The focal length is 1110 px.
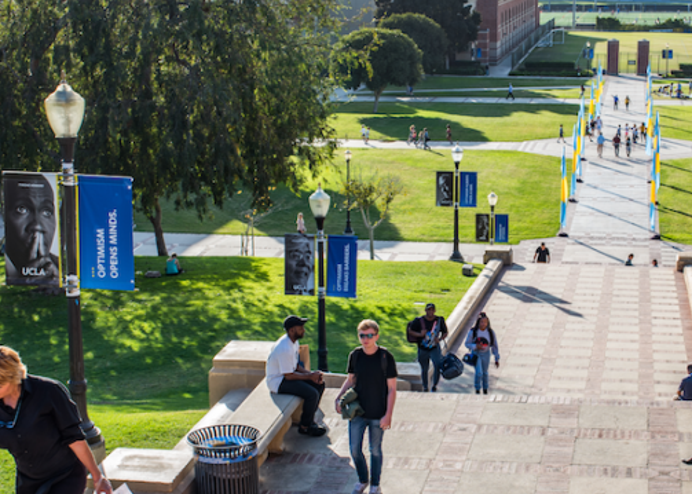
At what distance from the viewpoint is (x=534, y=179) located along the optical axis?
5035cm

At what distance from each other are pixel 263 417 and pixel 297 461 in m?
0.53

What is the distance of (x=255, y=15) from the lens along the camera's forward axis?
24.5m

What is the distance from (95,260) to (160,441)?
79.3 inches

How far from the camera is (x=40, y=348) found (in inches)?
768

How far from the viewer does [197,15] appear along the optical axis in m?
23.7

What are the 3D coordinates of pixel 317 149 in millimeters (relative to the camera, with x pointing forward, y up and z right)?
(28298, 2471, -720)

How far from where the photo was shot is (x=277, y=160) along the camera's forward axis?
25.8 metres

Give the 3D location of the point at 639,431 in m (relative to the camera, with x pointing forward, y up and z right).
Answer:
(10.92, -1.85, 2.95)

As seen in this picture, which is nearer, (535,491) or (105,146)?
(535,491)

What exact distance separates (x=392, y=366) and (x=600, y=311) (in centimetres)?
1685

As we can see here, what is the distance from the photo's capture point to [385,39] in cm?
6856

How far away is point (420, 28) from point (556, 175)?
96.7 ft

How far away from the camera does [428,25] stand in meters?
78.1

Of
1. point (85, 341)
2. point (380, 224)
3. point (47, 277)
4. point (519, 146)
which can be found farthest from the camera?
point (519, 146)

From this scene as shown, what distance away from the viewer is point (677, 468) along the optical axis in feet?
32.4

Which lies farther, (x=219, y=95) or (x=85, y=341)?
(x=219, y=95)

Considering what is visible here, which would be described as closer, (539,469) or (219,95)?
(539,469)

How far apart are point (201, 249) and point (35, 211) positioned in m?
28.3

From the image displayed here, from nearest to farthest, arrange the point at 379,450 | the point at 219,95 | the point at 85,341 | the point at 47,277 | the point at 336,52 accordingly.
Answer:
the point at 379,450, the point at 47,277, the point at 85,341, the point at 219,95, the point at 336,52

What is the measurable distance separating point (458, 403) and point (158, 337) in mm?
9284

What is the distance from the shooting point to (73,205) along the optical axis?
10367 millimetres

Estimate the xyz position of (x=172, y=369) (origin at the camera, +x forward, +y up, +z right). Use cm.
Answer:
(1796, -198, -279)
